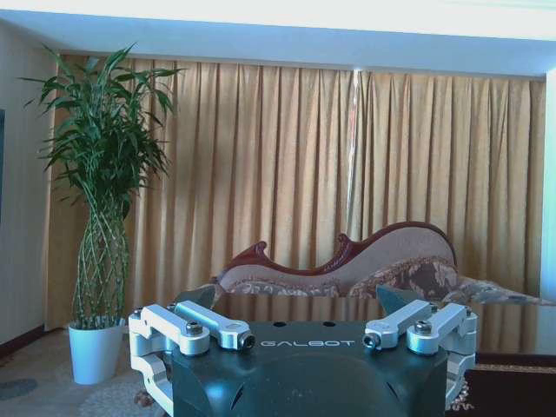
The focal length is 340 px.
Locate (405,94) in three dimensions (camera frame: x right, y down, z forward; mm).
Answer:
(1105, -1043, 2987)

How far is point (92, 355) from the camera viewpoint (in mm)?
2089

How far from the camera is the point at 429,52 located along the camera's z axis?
2.402 m

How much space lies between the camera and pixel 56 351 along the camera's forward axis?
253.1 cm

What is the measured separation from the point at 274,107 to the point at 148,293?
189.7 cm

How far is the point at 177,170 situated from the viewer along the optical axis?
288.9 cm

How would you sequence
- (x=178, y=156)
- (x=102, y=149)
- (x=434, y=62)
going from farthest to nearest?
(x=178, y=156) > (x=434, y=62) > (x=102, y=149)

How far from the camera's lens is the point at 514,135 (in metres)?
3.002

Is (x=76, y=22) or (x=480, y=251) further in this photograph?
(x=480, y=251)

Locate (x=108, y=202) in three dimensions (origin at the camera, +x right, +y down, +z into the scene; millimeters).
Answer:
(-1100, -66, 2192)

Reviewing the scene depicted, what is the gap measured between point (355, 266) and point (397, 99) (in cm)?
158.5

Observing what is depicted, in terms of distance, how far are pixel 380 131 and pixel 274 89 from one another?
0.986 metres

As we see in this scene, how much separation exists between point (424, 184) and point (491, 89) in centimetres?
103.8

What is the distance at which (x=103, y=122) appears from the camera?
208.8cm

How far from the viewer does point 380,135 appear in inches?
116.72

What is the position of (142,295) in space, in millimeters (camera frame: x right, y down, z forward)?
(-1136, 690, 2844)

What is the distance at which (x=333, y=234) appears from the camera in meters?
2.872

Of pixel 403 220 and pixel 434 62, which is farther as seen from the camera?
pixel 403 220

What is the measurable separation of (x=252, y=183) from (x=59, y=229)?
1.644 m

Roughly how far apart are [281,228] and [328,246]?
0.423 meters

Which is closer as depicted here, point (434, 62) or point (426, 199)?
point (434, 62)

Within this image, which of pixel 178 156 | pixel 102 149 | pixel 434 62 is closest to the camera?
pixel 102 149

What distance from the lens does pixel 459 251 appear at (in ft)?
9.697
